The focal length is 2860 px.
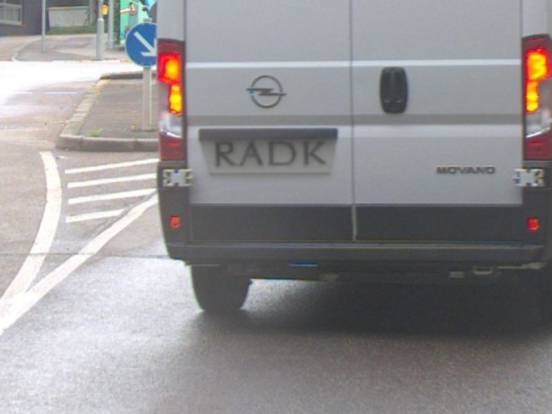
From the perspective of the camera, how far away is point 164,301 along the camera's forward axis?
13784 millimetres

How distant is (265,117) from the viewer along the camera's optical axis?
45.1 ft

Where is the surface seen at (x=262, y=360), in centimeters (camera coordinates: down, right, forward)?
(72, -6, 1349)

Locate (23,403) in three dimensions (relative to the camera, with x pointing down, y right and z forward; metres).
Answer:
(0.82, -1.06, 12.01)

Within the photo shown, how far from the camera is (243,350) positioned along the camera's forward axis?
1370 cm

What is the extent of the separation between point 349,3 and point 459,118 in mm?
758

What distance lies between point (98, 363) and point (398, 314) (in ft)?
4.81

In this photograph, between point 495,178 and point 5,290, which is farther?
point 5,290

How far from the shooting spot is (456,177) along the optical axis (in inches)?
536

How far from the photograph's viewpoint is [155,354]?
13553mm

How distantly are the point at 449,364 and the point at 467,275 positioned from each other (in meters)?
0.45

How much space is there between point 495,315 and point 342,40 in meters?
1.49

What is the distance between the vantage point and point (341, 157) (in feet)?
45.0

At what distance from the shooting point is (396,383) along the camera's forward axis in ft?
41.4

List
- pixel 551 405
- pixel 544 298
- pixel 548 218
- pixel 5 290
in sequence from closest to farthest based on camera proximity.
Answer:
pixel 551 405
pixel 548 218
pixel 544 298
pixel 5 290

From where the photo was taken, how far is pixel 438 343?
1383 cm

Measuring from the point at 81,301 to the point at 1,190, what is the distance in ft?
22.2

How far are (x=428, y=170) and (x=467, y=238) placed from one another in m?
0.37

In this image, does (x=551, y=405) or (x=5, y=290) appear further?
(x=5, y=290)

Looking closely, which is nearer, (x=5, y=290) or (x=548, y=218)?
(x=548, y=218)

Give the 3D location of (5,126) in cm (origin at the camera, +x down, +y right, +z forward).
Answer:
(-83, -281, 2959)

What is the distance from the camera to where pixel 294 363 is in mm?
13411

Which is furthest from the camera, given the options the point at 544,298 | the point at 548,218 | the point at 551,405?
the point at 544,298
